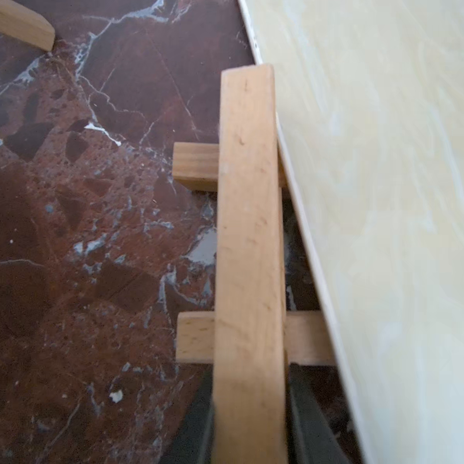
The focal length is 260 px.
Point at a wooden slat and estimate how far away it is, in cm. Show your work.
Pixel: (249, 274)
Endpoints: (216, 264), (283, 263)
Span in the image = sqrt((283 - 216)^2 + (264 - 263)^2) = 67 px
Physical span: about 2.0 cm
Distance = focal length * physical span / span in the image = 260 * 2.0 / 67 = 7.8 cm
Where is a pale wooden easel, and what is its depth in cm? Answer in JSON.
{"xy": [4, 16], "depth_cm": 14.3}
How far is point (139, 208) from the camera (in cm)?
14.1
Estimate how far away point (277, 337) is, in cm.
7.1
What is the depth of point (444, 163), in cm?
11.5
